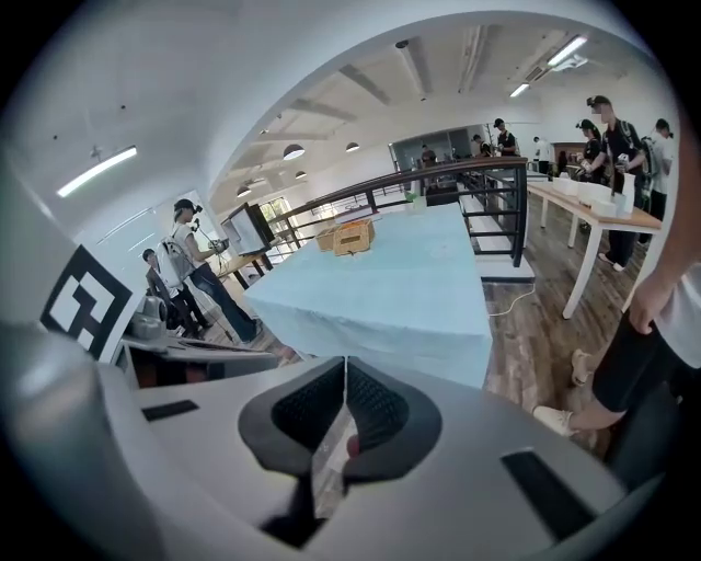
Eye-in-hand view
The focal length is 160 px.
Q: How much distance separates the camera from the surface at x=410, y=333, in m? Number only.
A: 0.337
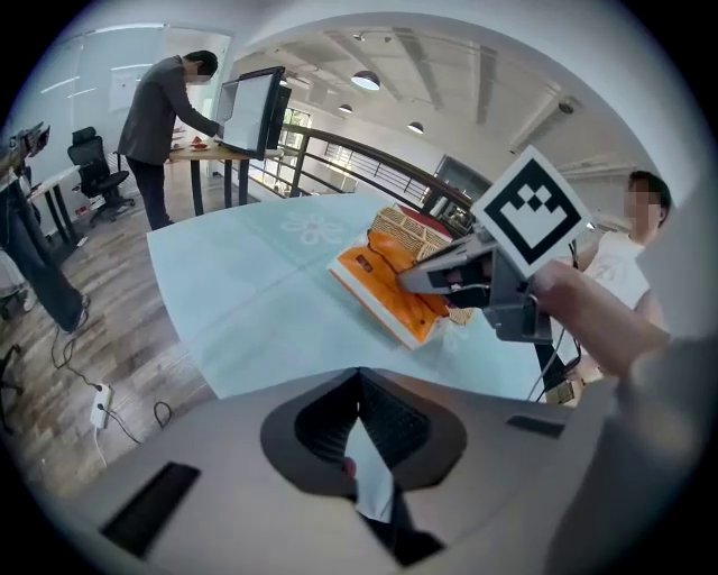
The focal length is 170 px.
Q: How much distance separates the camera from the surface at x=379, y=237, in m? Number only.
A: 0.207
